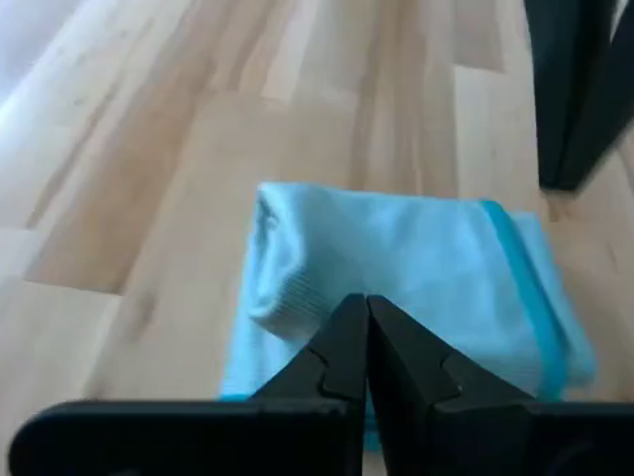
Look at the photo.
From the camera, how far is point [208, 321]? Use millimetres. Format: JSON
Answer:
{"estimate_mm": 157}
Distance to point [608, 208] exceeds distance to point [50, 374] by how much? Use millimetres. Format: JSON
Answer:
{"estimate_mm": 54}
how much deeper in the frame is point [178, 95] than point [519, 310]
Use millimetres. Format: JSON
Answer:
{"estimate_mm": 85}
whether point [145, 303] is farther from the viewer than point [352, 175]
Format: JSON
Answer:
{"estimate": false}
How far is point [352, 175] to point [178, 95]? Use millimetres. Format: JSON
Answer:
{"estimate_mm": 96}
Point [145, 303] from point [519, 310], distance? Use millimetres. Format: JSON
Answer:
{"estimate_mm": 129}
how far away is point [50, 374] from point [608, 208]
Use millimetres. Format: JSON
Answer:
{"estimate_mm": 241}
